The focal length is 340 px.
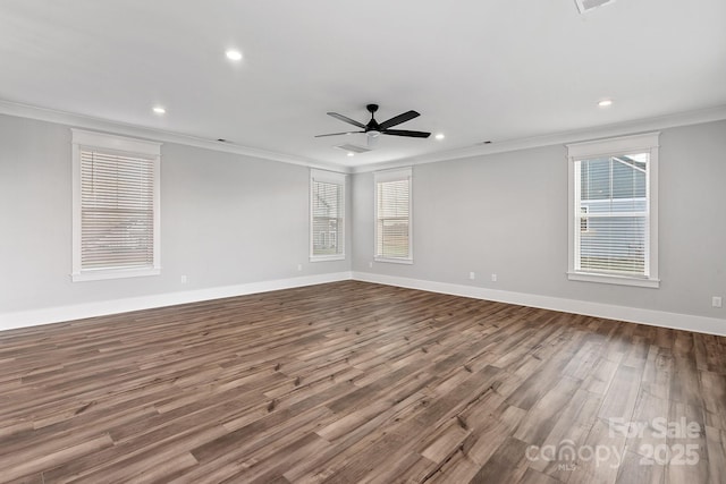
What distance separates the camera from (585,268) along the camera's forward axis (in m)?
5.14

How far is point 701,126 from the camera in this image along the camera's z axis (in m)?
4.24

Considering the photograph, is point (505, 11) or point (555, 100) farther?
point (555, 100)

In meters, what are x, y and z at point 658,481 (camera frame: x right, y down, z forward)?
(1.45, 1.17, 1.69)

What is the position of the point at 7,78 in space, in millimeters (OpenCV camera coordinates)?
(-3551, -1631, 3439)

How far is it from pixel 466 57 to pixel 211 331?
3.97 meters

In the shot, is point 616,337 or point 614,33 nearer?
point 614,33

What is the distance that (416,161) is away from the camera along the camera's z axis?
7.00m

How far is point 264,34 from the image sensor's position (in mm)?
2627

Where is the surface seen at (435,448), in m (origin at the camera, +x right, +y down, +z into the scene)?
(0.40, 1.15, 1.92)

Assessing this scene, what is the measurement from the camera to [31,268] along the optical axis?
4324 mm

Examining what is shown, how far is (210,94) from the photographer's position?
12.5ft

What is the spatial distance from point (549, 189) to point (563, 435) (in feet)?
13.9

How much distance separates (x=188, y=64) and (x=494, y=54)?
8.80 feet

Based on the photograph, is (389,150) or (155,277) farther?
(389,150)

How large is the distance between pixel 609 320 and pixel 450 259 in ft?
8.61

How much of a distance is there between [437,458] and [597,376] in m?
1.92

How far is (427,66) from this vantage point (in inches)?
123

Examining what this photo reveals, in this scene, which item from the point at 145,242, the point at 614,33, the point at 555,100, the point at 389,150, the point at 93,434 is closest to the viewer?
the point at 93,434

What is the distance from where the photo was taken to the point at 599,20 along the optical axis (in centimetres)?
243

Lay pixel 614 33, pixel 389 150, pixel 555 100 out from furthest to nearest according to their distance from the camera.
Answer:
1. pixel 389 150
2. pixel 555 100
3. pixel 614 33

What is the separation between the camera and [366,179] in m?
8.02

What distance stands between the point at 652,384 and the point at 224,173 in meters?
6.26
